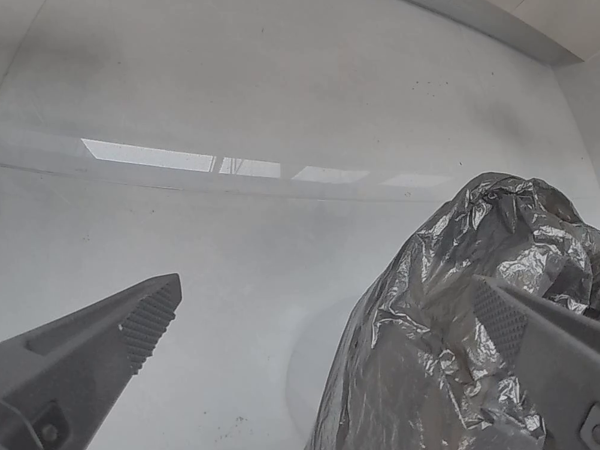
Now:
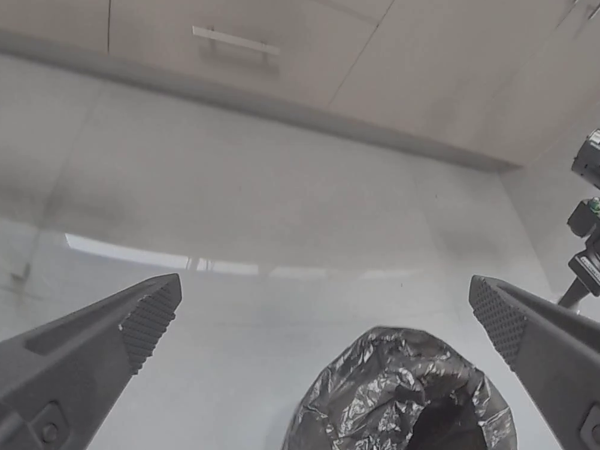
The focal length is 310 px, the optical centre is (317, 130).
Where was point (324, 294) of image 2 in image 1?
[370, 165]
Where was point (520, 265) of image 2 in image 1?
[575, 169]
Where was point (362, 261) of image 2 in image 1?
[415, 131]
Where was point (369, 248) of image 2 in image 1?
[422, 118]
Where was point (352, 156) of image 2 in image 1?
[398, 16]
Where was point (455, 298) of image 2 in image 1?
hidden
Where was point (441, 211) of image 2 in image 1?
[498, 92]
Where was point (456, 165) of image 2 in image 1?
[510, 50]
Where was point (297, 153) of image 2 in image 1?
[334, 3]
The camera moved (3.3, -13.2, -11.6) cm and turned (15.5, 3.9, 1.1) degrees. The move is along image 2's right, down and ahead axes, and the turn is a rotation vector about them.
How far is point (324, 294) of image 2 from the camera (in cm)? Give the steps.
In image 1: (370, 165)
Lens distortion: too large to triangulate
Depth by eye: about 50.9 cm
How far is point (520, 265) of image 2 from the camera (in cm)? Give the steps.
In image 1: (575, 169)
Lens distortion: too large to triangulate
Depth by eye: about 78.4 cm
